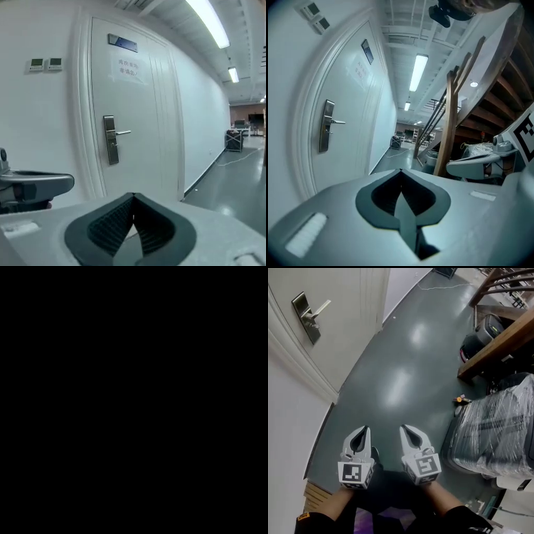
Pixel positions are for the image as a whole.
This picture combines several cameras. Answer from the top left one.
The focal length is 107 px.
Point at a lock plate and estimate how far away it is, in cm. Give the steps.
Location: (112, 140)
Opposite edges: (108, 115), (114, 164)
Size in pixels = √((114 - 108)² + (164 - 115)²) = 49 px
True size ≈ 32.5 cm
Distance from the camera = focal length · true size / size in pixels = 107 · 32.5 / 49 = 71.0 cm
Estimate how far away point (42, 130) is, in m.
0.46
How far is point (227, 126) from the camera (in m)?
3.00
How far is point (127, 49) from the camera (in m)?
0.73
